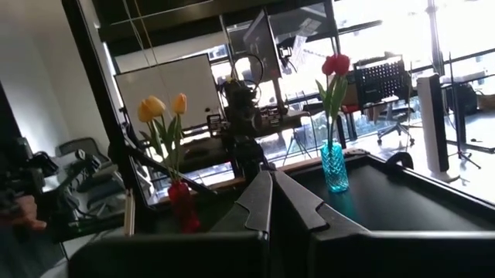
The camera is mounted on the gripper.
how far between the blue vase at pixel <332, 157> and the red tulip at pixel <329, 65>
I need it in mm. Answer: 224
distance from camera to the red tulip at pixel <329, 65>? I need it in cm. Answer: 57.2
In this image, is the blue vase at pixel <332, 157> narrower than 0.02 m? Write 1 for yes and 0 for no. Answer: 0
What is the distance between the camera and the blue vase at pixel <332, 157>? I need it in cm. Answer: 62.6
